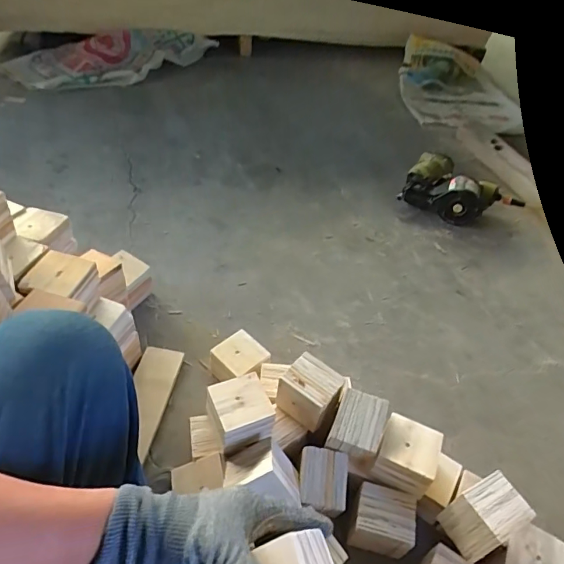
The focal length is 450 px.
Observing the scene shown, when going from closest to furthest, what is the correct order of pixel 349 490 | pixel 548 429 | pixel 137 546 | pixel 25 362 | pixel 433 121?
1. pixel 137 546
2. pixel 25 362
3. pixel 349 490
4. pixel 548 429
5. pixel 433 121

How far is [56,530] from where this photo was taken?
0.323m

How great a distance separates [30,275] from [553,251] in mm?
1493

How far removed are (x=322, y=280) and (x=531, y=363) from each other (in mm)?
574

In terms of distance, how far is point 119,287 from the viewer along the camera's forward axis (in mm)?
993

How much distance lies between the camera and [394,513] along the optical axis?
0.733 meters

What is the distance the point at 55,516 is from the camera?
1.076 feet

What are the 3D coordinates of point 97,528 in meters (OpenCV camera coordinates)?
(-0.136, 0.180, 0.332)

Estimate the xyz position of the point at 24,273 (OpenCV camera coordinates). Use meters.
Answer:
(-0.446, -0.015, 0.785)

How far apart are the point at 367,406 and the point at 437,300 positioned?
611mm

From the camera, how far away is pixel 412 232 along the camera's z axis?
1.557 meters

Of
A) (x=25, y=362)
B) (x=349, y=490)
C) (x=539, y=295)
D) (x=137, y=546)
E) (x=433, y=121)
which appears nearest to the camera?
(x=137, y=546)

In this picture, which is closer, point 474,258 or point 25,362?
point 25,362

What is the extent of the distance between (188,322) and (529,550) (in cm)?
81.1

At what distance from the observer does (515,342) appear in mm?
1190

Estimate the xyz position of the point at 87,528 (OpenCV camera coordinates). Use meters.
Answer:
(-0.142, 0.179, 0.330)

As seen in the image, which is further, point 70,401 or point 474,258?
point 474,258

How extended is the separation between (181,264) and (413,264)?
0.703m

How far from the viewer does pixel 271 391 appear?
0.877 metres

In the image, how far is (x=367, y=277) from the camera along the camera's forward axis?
1.341 metres

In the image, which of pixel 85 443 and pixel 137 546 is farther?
pixel 85 443

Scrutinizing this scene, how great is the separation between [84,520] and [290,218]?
1337mm

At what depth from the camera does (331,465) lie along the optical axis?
77.9 centimetres
